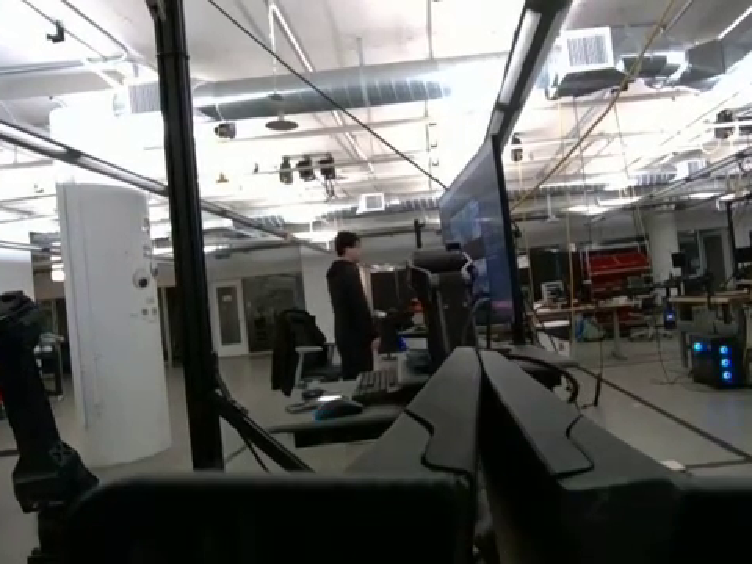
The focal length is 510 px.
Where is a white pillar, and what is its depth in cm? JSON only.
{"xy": [658, 221], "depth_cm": 539.4}
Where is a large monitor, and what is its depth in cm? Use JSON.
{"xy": [473, 210], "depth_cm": 135.4}
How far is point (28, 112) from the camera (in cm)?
357.4
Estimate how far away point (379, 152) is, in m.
5.00
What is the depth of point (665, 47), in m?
3.61
